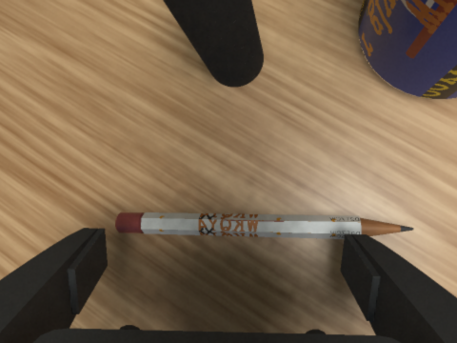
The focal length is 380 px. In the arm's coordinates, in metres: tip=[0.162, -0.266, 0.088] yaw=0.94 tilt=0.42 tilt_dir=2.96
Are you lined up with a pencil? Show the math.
Pencil: at (252, 225)
Spot straight below the gripper: (237, 241)
Gap right in the image ≈ 0.008 m
Gap up in the image ≈ 0.008 m
Image right, in the arm's axes = (cos(yaw), sin(yaw)) = (cos(0.94), sin(0.94)) = (0.590, 0.808)
Image up, in the arm's axes = (-sin(yaw), cos(yaw)) = (-0.808, 0.590)
Move = gap right · image right + gap up · image up = 0.008 · (0.590, 0.808) + 0.008 · (-0.808, 0.590) = (-0.002, 0.011) m
Target = tip + move = (0.162, -0.266) + (-0.002, 0.011) = (0.160, -0.255) m
Distance to move = √((-0.002)² + 0.011²) = 0.011 m
Lined up (within 0.02 m)? 0.011 < 0.02, so yes
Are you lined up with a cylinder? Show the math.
Cylinder: at (222, 37)
Spot straight below the gripper: (237, 241)
Gap right in the image ≈ 0.001 m
Gap up in the image ≈ 0.072 m
Image right, in the arm's axes = (cos(yaw), sin(yaw)) = (cos(0.94), sin(0.94)) = (0.590, 0.808)
Image up, in the arm's axes = (-sin(yaw), cos(yaw)) = (-0.808, 0.590)
Move = gap right · image right + gap up · image up = 0.001 · (0.590, 0.808) + 0.072 · (-0.808, 0.590) = (-0.058, 0.043) m
Target = tip + move = (0.162, -0.266) + (-0.058, 0.043) = (0.104, -0.223) m
Distance to move = √((-0.058)² + 0.043²) = 0.072 m
Lined up (within 0.02 m)? 0.072 ≥ 0.02, so no
